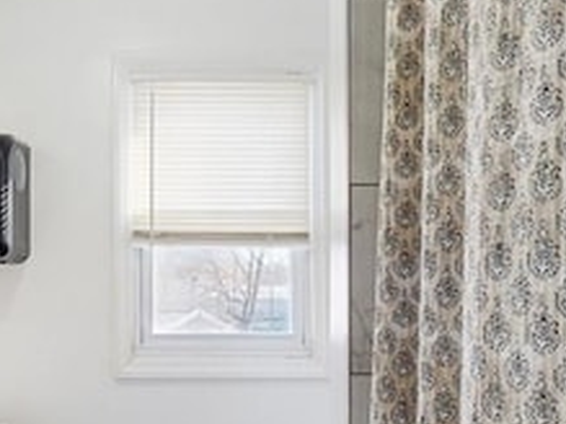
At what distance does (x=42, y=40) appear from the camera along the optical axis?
2283 millimetres

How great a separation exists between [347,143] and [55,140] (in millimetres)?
1349

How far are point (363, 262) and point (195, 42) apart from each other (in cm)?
141

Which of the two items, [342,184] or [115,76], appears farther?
[115,76]

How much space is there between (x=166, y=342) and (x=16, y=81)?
1.00 meters

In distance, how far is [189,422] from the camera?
2.23 metres

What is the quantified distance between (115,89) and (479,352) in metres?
1.77

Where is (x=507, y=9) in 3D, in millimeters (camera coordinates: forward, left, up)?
(842, -240, 219)

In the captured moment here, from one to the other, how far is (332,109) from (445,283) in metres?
0.51

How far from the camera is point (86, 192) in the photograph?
226 cm

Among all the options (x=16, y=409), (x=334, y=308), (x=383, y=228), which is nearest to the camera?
(x=383, y=228)

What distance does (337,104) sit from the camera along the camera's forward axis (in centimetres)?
129

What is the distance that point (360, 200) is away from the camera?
3.98 ft

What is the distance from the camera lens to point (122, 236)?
2262 mm

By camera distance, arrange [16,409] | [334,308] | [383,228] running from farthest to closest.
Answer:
[16,409] > [334,308] > [383,228]

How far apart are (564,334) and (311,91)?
179 cm

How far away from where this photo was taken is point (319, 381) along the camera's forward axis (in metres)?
2.31

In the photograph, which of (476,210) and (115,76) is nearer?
(476,210)

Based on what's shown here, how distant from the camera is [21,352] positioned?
2169mm

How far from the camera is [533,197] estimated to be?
764 millimetres

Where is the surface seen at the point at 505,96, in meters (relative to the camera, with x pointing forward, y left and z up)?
(0.83, -0.24, 0.12)

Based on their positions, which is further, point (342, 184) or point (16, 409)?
point (16, 409)

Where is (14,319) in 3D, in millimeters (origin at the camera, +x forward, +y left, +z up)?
(2178, 891, -353)
